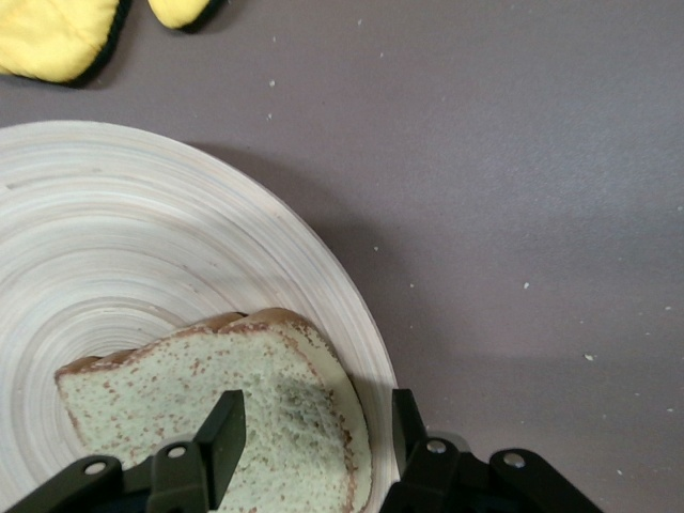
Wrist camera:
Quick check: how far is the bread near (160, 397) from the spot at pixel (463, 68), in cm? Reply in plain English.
The distance separating the bread near (160, 397) and the spot at pixel (463, 68) is roughly 20.0 centimetres.

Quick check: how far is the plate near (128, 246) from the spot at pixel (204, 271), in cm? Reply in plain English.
The distance separating the plate near (128, 246) and the spot at pixel (204, 271) is roughly 4.2 centimetres.

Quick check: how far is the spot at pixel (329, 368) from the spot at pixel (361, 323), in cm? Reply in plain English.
The distance separating the spot at pixel (329, 368) and the spot at pixel (361, 323) is roughly 2.3 centimetres.

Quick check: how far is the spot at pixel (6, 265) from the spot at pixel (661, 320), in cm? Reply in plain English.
The distance separating the spot at pixel (6, 265) and the spot at pixel (661, 320) is roughly 31.6 centimetres.

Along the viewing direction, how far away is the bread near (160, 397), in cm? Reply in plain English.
The distance from the camera to the bread near (160, 397) is 17.6 centimetres.

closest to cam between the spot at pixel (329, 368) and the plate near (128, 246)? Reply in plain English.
Looking at the spot at pixel (329, 368) and the plate near (128, 246), the camera sits closer to the spot at pixel (329, 368).

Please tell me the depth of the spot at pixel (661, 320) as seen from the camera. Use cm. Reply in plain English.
From the look of it, the spot at pixel (661, 320) is 19.2 centimetres from the camera.

